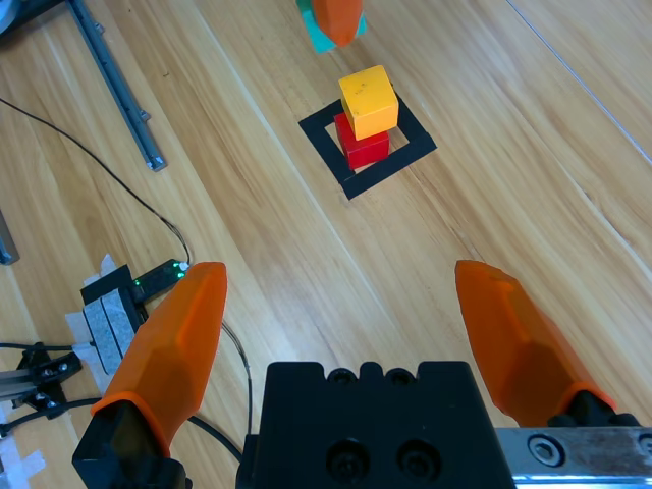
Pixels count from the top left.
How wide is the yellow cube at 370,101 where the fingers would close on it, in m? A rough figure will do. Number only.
0.04
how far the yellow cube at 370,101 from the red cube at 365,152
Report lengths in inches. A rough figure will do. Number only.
2
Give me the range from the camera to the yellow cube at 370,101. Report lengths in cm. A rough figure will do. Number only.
33
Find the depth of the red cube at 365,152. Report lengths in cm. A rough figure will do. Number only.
37
